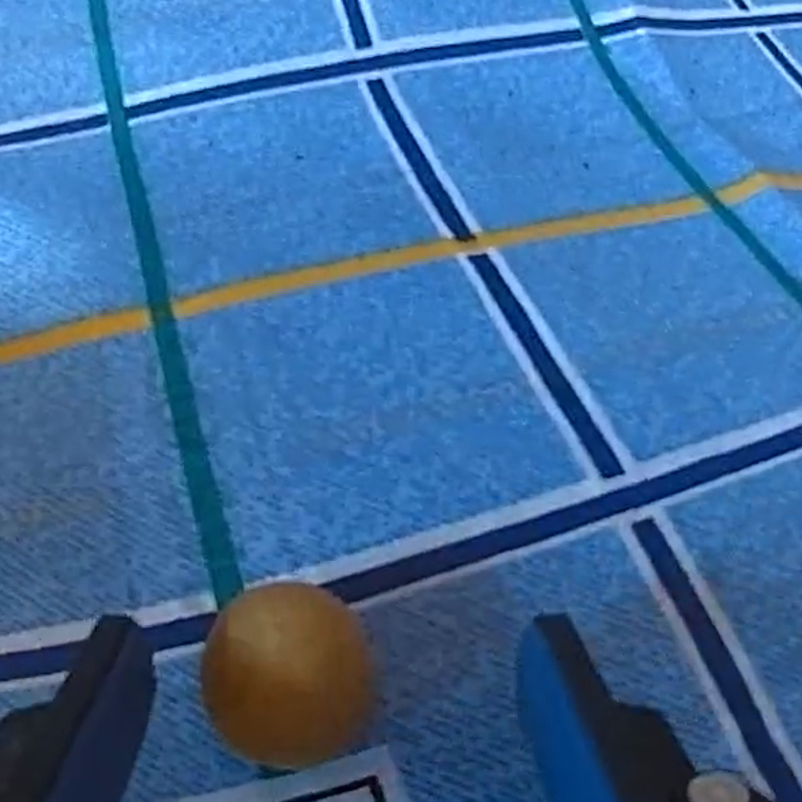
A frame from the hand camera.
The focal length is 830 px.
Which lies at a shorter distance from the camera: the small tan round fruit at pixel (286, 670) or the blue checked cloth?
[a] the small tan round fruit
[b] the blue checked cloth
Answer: [a] the small tan round fruit
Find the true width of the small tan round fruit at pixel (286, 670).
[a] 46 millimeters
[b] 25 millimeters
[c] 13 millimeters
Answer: [b] 25 millimeters
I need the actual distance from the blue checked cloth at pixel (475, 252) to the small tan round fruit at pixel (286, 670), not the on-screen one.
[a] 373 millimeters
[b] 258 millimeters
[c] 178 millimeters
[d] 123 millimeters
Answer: [d] 123 millimeters
